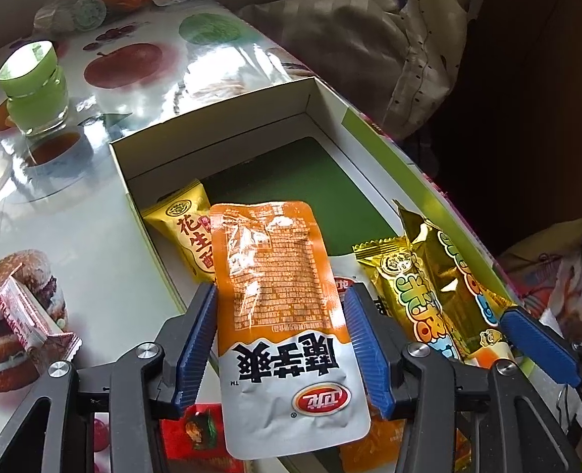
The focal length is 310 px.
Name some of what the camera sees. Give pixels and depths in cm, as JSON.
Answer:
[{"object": "pink packet", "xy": [30, 322], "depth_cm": 11.0}, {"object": "printed table", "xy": [30, 196], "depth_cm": 15.8}, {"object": "open box", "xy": [322, 100], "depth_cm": 20.5}, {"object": "yellow packet", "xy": [186, 242], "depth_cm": 14.4}, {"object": "red packet", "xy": [206, 438], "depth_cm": 11.5}, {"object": "orange pouch", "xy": [282, 307], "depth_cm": 12.1}]

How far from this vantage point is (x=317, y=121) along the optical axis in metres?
0.220

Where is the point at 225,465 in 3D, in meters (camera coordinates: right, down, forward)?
(-0.029, 0.107, 0.113)

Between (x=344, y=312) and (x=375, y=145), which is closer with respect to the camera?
(x=344, y=312)

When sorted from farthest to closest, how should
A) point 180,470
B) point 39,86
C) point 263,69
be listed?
point 263,69 > point 39,86 > point 180,470

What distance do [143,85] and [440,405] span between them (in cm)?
28.5

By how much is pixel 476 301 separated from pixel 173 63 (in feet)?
0.978

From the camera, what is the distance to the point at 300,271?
0.130 meters

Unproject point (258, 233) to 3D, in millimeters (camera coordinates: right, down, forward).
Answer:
(-14, -1, 136)

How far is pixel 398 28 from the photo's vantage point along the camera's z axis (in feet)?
1.431

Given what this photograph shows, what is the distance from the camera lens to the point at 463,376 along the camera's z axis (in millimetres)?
70

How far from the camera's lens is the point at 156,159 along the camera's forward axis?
0.572 feet

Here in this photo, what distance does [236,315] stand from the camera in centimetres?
11.8

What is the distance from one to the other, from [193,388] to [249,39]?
32.0cm

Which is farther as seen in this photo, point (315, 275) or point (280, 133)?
point (280, 133)

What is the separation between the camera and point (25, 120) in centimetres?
16.3

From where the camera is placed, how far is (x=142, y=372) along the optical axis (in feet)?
0.219

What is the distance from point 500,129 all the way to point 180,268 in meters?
0.829
